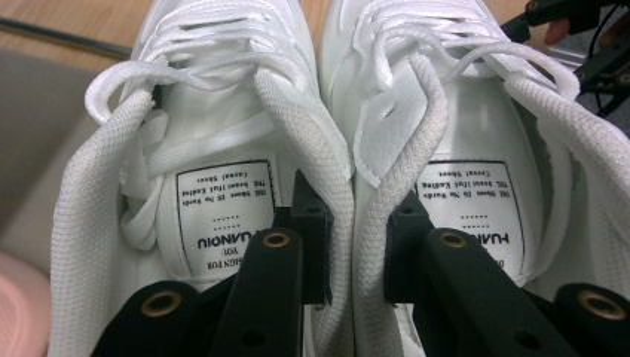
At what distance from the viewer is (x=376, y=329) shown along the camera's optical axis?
8.2cm

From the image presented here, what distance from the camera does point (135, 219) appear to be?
0.381 ft

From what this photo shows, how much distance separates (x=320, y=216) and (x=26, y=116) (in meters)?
0.295

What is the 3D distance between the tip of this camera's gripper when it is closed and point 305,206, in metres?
0.030

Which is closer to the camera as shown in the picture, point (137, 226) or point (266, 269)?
point (266, 269)

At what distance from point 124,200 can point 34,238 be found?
163mm

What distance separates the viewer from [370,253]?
0.083 metres

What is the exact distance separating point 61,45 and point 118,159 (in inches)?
10.89

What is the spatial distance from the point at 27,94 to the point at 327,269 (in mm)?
313

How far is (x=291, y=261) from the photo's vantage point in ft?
0.221

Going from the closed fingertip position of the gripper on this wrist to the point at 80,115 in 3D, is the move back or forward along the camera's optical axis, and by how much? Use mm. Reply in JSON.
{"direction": "forward", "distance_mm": 141}

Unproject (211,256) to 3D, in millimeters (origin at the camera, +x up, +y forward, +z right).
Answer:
(-30, 123, -39)

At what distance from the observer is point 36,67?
27.5 centimetres

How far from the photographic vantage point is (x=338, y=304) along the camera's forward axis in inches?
3.37

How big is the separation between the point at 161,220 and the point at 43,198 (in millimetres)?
164

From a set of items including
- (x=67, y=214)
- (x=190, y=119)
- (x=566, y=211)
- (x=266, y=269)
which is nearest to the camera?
(x=266, y=269)

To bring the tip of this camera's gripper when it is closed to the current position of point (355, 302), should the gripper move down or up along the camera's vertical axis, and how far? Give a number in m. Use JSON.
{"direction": "down", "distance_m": 0.025}

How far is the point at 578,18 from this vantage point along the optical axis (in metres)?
0.233

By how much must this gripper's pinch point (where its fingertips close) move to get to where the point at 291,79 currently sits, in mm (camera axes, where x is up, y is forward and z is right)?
(45, 8, -18)

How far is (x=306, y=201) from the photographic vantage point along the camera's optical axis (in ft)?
0.289

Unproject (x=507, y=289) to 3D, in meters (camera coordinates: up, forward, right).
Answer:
(-0.020, 0.058, 0.035)

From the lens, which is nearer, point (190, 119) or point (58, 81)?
point (190, 119)

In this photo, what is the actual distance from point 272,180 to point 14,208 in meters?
0.212

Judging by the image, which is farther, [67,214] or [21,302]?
[21,302]

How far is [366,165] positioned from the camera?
0.096m

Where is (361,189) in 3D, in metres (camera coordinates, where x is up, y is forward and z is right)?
(-0.003, 0.092, 0.013)

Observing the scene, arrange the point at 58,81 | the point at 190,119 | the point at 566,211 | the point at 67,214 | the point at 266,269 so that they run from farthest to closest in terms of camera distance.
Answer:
the point at 58,81 > the point at 190,119 > the point at 566,211 > the point at 67,214 > the point at 266,269
